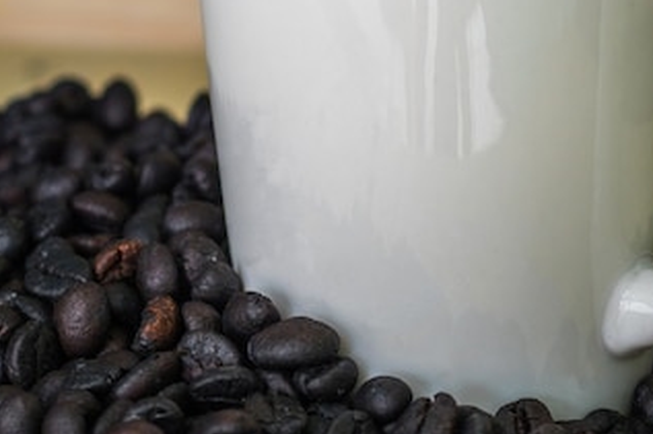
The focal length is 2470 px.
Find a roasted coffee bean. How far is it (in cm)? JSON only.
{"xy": [293, 344], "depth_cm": 35.4}
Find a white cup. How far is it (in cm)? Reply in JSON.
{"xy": [487, 50], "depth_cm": 34.2}
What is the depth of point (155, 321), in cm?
36.6
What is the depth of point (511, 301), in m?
0.356
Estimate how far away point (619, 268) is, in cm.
36.0
